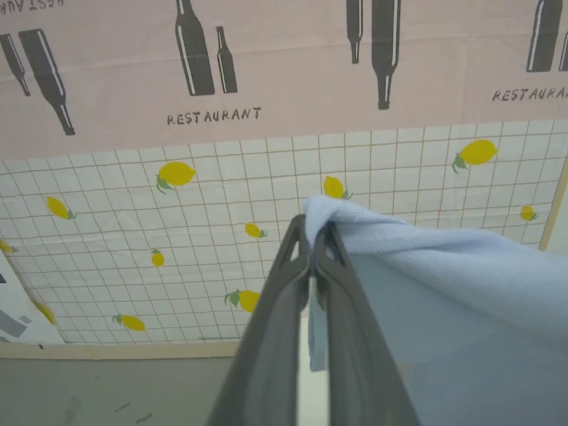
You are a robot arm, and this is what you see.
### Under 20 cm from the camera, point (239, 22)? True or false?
False.

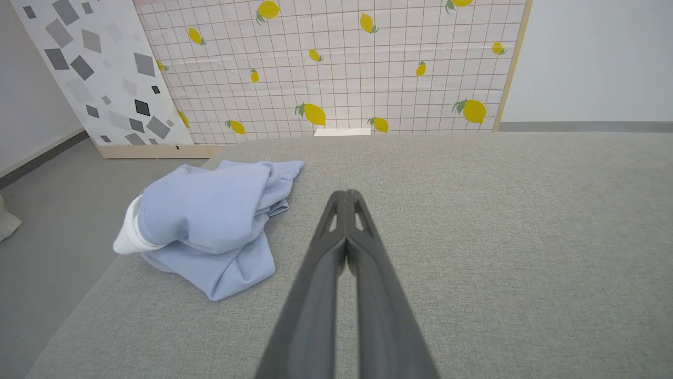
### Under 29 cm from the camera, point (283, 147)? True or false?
False.

